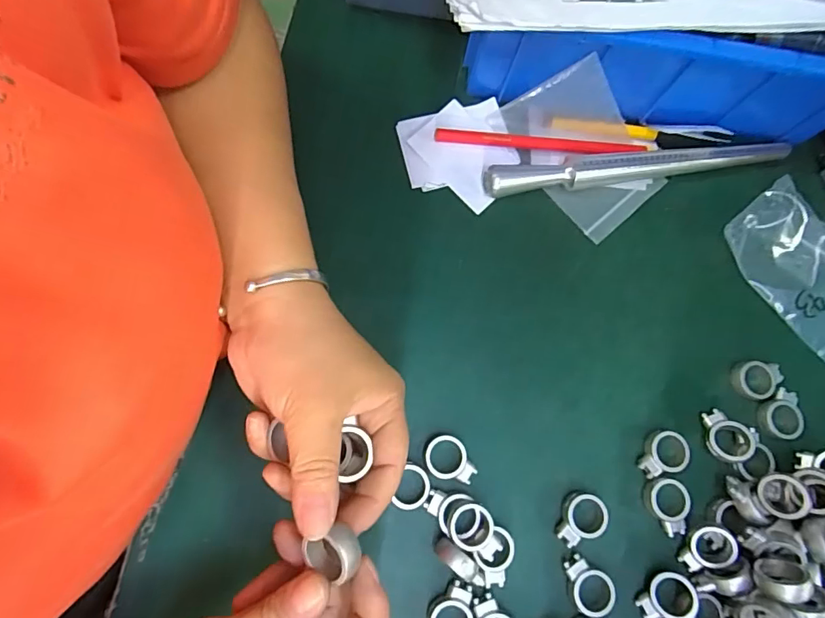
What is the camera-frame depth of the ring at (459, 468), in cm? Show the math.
Edges: (425, 467), (475, 467)
Actual size across the view ≈ 3.0 cm
Apparent size = 475 − 425 = 50 px
Focal length ≈ 470 px
Depth = focal length × actual size ÷ apparent size = 470 × 3.0 ÷ 50 = 28.2 cm
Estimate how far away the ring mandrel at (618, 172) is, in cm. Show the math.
Edges: (483, 183), (789, 153)
Actual size across the view ≈ 22.5 cm
Apparent size = √((789 − 483)² + (183 − 153)²) = 307 px
Depth = focal length × actual size ÷ apparent size = 470 × 22.5 ÷ 307 = 34.4 cm
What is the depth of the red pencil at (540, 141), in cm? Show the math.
Edges: (434, 132), (648, 151)
Actual size across the view ≈ 15.7 cm
Apparent size = √((648 − 434)² + (151 − 132)²) = 215 px
Depth = focal length × actual size ÷ apparent size = 470 × 15.7 ÷ 215 = 34.3 cm
